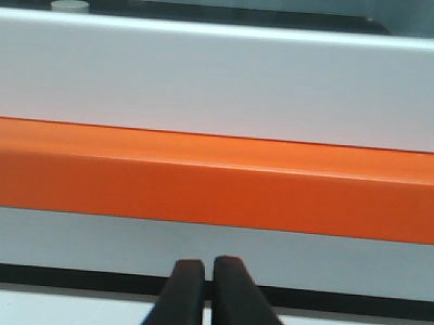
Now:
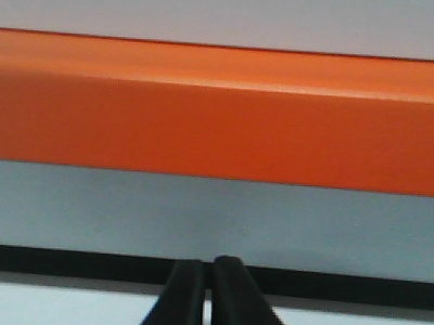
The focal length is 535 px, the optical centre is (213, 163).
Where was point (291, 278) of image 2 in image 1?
[264, 294]
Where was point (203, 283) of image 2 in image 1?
on the gripper
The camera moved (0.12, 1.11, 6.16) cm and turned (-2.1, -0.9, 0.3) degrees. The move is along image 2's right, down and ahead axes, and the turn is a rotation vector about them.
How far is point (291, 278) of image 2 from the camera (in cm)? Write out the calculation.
In image 1: (264, 294)
Lens distortion: small
Without the rotation = (264, 294) rotated by (2.1, 0.9, -0.3) degrees = (273, 273)
Shift in x = 273 - 291 = -18 px
Pixels from centre = 273 - 213 = 60 px
Depth = (focal length * move right - pixels from centre * move ahead) / shift = (535 * 0.12 - 60 * 6.16) / (-18) = (64.2 - 369.6) / (-18) = -305.4 / (-18) = 17.0 cm
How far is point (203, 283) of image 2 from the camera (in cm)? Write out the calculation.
In image 1: it moves with the camera, so can't triangulate
Depth by eye ~ 10.5 cm
